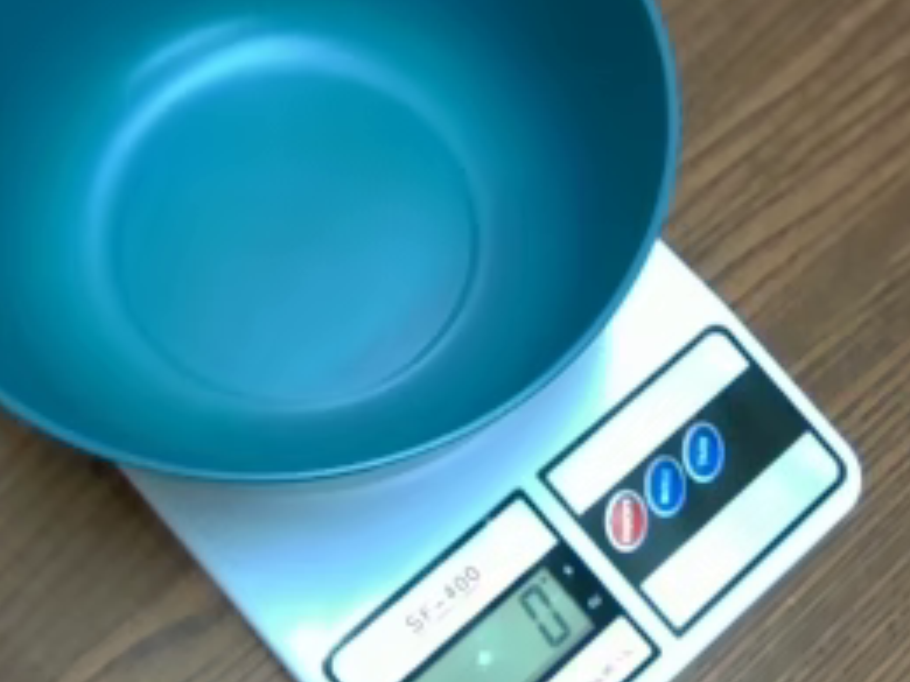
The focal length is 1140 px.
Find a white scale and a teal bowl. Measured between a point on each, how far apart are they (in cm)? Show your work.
White scale: pixel (491, 585), depth ~ 28.9 cm
Teal bowl: pixel (267, 96), depth ~ 31.2 cm
Difference across the image ~ 14.6 cm
Depth difference = 31.2 - 28.9 = 2.3 cm
Total distance = sqrt(difference across the image**2 + depth difference**2) = sqrt(14.6**2 + 2.3**2) = 14.8 cm
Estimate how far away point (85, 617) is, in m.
0.298
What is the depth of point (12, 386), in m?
0.223
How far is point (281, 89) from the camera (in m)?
0.313
